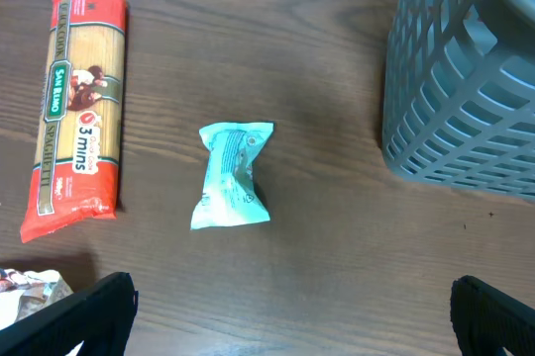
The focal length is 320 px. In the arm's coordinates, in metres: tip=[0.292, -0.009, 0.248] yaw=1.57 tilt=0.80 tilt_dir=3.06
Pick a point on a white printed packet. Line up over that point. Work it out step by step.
White printed packet: at (229, 207)
Going straight down, the gripper lands at: (272, 292)
Error right in the image ≈ -0.047 m
Error up in the image ≈ 0.081 m
Image right, in the arm's axes = (cos(yaw), sin(yaw)) = (cos(1.57), sin(1.57)) = (0.001, 1.000)
Image up, in the arm's axes = (-sin(yaw), cos(yaw)) = (-1.000, 0.001)
Move = error right × image right + error up × image up = -0.047 × (0.001, 1.000) + 0.081 × (-1.000, 0.001) = (-0.081, -0.047) m
Goal = tip + move = (0.292, -0.009) + (-0.081, -0.047) = (0.211, -0.056) m
Length of the move = √((-0.081)² + (-0.047)²) = 0.094 m
Lined up before moving (within 0.02 m)? 0.094 ≥ 0.02, so no
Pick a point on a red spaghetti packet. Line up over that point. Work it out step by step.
Red spaghetti packet: at (75, 168)
Going straight down, the gripper lands at: (272, 292)
Error right in the image ≈ -0.209 m
Error up in the image ≈ 0.118 m
Image right, in the arm's axes = (cos(yaw), sin(yaw)) = (cos(1.57), sin(1.57)) = (0.001, 1.000)
Image up, in the arm's axes = (-sin(yaw), cos(yaw)) = (-1.000, 0.001)
Move = error right × image right + error up × image up = -0.209 × (0.001, 1.000) + 0.118 × (-1.000, 0.001) = (-0.118, -0.209) m
Goal = tip + move = (0.292, -0.009) + (-0.118, -0.209) = (0.174, -0.218) m
Length of the move = √((-0.118)² + (-0.209)²) = 0.240 m
Lined up before moving (within 0.02 m)? 0.240 ≥ 0.02, so no
